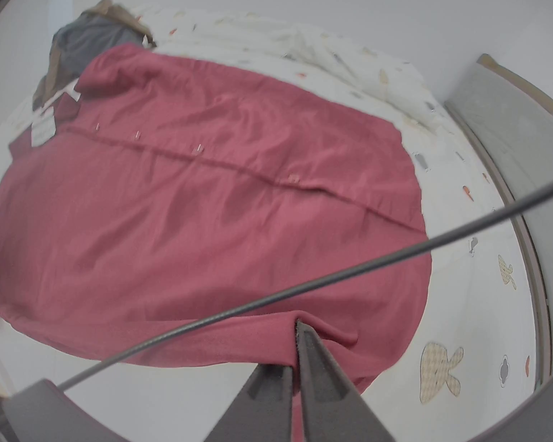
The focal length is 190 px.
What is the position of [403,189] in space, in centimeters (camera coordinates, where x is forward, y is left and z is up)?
(20.3, -16.0, 4.3)

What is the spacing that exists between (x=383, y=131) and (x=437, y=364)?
13.37 inches

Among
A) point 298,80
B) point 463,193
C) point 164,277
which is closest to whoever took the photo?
point 164,277

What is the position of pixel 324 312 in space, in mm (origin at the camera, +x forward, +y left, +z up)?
(115, -32, -63)

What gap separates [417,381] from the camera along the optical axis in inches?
3.91

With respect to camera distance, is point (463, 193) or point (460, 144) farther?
point (460, 144)

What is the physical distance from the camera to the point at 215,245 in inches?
5.38

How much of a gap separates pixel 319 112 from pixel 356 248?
0.748ft

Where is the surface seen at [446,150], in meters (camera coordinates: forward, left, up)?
(0.339, -0.417, 0.187)

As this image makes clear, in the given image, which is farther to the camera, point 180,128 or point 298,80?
point 298,80

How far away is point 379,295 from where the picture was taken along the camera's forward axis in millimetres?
122

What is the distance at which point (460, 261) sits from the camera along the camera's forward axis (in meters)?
0.168

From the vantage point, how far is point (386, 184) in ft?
0.669

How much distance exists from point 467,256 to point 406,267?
0.154 meters

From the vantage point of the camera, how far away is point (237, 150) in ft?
0.641

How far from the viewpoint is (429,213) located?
0.204 metres

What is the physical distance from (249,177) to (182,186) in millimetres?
63

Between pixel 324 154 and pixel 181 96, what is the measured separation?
9.33 inches

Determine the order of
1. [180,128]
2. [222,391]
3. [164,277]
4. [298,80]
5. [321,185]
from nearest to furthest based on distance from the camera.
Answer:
1. [222,391]
2. [164,277]
3. [321,185]
4. [180,128]
5. [298,80]

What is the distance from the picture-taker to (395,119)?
348 millimetres

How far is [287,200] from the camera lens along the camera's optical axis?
17.0cm

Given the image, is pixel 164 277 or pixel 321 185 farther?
pixel 321 185
